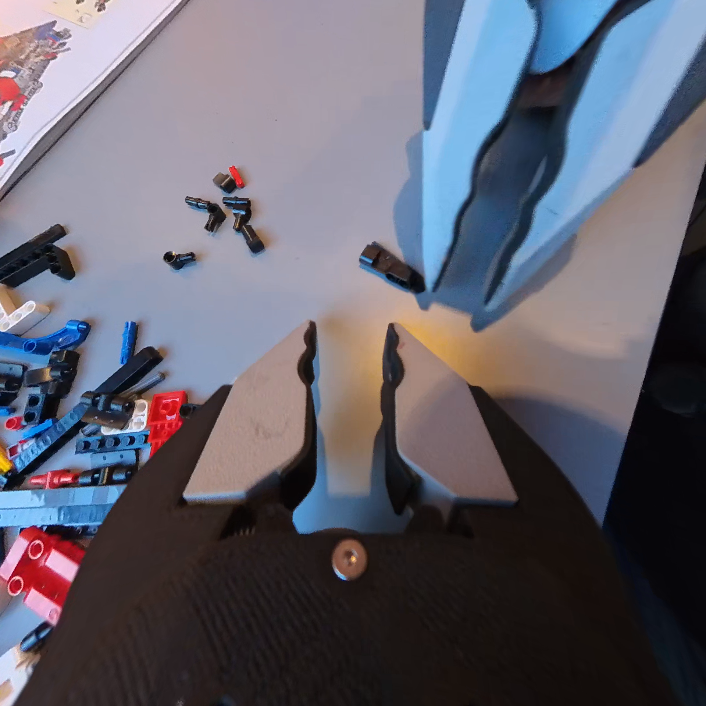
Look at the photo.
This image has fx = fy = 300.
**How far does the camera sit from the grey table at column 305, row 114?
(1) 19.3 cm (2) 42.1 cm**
1

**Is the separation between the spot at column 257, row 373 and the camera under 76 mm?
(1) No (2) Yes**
1

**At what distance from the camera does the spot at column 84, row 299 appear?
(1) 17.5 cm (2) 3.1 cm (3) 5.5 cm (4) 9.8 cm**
1

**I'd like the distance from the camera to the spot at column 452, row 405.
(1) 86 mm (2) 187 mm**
1

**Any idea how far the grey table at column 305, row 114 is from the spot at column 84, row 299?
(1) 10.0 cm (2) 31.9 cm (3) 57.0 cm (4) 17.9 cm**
4

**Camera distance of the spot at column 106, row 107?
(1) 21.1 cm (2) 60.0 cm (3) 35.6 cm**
1

